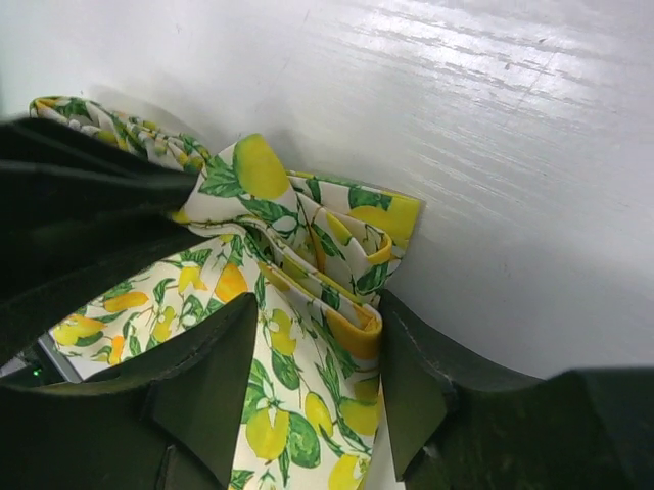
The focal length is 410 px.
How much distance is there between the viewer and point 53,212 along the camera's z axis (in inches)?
4.51

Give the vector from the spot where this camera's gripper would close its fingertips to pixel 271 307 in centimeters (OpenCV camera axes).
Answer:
(-1.6, 0.3, 0.3)

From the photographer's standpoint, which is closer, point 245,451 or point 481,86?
point 481,86

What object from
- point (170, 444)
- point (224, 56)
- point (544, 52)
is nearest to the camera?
point (170, 444)

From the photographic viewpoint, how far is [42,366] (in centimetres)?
47.6

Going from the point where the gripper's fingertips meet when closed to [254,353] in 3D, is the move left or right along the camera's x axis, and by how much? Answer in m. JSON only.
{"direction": "left", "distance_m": 0.025}

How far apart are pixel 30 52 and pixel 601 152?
1.191 feet

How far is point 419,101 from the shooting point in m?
0.116

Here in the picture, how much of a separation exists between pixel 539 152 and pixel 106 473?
11.1 centimetres

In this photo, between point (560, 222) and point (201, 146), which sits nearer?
point (560, 222)

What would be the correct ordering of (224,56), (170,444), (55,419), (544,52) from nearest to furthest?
(55,419) → (170,444) → (544,52) → (224,56)

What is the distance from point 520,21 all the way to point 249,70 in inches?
3.91

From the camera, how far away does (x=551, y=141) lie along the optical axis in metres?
0.098

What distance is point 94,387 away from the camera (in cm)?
6.2

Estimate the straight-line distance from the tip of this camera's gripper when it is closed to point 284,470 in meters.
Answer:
0.078

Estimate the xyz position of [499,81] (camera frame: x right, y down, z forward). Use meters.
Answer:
(0.044, -0.044, 0.102)

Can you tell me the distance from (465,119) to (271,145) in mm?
78

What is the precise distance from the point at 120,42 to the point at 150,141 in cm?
8.0

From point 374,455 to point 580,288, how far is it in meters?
0.109

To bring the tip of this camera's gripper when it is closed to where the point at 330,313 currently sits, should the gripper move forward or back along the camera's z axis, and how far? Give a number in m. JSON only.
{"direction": "back", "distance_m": 0.023}

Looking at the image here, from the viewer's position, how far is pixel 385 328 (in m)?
0.119

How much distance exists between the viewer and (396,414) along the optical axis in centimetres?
10.2

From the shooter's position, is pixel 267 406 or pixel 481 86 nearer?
pixel 481 86

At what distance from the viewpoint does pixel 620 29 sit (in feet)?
0.278

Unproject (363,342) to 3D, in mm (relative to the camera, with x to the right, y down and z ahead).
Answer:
(11, 29, 124)

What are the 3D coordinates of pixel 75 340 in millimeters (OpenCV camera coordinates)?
(-158, 57, 249)

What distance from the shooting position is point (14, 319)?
0.107 meters
